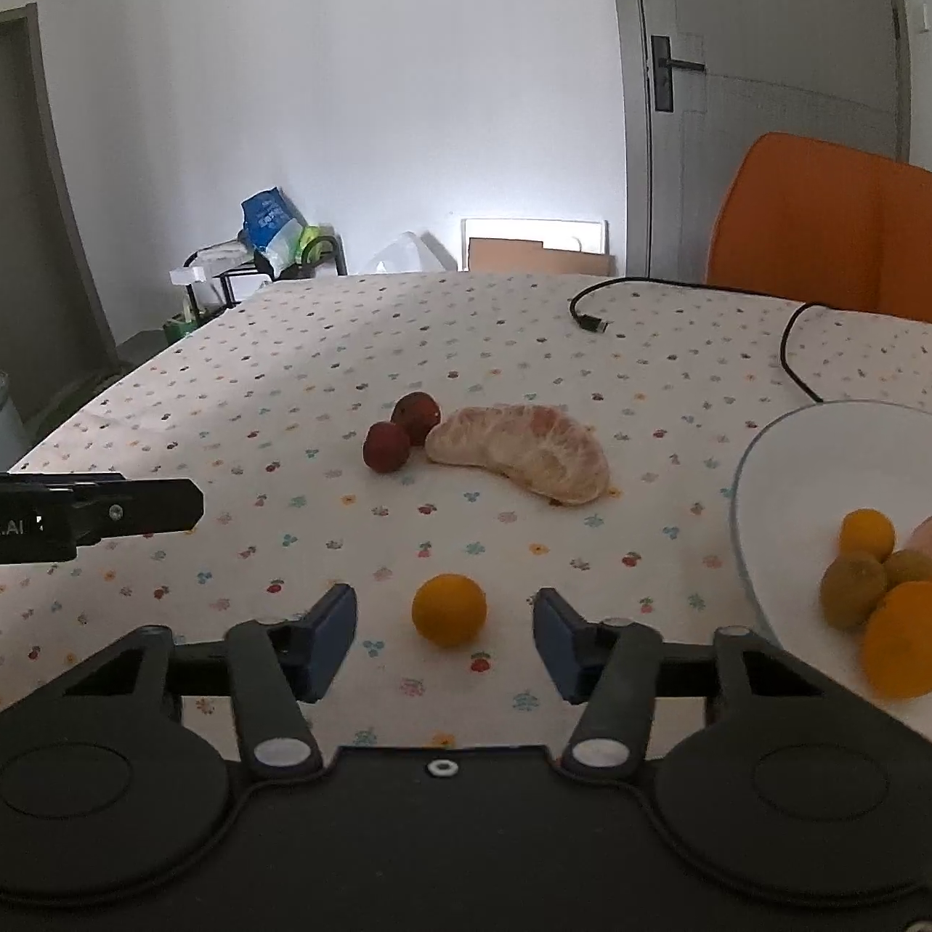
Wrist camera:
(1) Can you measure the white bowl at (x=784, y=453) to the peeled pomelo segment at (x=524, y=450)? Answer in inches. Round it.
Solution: around 5 inches
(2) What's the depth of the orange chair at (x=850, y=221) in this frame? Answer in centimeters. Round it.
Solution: around 46 centimeters
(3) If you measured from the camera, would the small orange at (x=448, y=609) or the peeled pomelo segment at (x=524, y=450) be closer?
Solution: the small orange
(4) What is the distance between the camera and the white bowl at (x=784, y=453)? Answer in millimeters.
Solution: around 191 millimeters
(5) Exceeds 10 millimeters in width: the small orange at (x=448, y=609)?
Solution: yes
